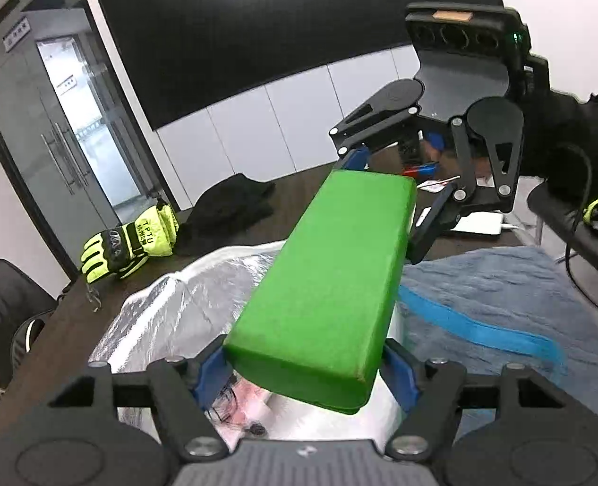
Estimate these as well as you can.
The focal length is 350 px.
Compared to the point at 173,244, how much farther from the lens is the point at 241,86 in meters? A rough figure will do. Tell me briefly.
Roughly 1.1 meters farther from the camera.
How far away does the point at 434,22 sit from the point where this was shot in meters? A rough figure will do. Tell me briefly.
Roughly 0.2 meters from the viewpoint.
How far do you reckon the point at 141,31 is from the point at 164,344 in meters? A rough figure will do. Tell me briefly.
Just about 2.2 meters.
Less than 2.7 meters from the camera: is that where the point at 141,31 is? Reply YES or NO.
YES
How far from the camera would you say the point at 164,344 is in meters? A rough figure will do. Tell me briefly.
Close to 0.4 meters.
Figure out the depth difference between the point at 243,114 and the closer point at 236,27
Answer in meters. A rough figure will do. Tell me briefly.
by 0.3 meters
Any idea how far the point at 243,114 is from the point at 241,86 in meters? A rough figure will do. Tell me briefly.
Straight line: 0.2 meters.
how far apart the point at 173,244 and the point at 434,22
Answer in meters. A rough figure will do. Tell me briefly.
About 0.8 meters.
